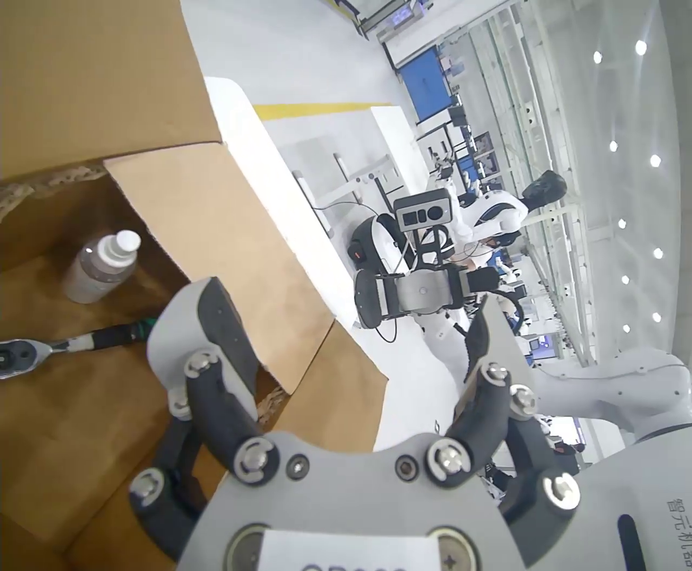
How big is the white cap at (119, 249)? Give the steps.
Real span ≈ 3.3 cm
Edge pixels: (99, 257), (141, 242)
Span in the image = √((141 − 99)² + (257 − 242)²) = 45 px
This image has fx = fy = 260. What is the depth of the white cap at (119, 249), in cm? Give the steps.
Distance = focal length × real span / span in the image = 260 × 3.3 / 45 = 19.1 cm
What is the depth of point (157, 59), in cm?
18.6
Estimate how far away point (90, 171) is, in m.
0.157
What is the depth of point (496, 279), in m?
0.211
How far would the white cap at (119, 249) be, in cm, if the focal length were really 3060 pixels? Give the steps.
Distance = focal length × real span / span in the image = 3060 × 3.3 / 45 = 224.4 cm
